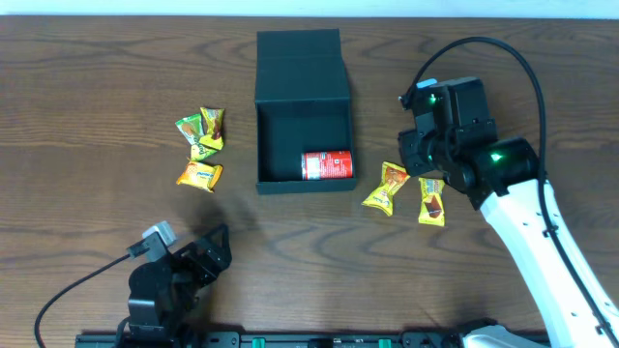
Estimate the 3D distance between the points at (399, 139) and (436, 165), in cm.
6.9
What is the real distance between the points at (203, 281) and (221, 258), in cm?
5.2
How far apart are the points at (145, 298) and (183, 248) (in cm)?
23.1
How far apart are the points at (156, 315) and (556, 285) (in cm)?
47.5
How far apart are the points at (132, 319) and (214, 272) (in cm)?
14.9
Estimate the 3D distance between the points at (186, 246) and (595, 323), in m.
0.64
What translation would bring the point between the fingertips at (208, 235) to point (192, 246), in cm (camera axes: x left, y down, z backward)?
3.3, 2.3, -2.0
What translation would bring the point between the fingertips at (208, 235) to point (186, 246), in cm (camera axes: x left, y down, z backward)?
4.3, 2.1, -0.8
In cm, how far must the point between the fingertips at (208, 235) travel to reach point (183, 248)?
5.2
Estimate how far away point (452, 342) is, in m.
0.70
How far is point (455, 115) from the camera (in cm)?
53.4
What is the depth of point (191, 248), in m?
0.81
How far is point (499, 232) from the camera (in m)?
0.49
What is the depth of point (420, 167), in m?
0.66
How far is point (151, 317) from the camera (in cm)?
58.8
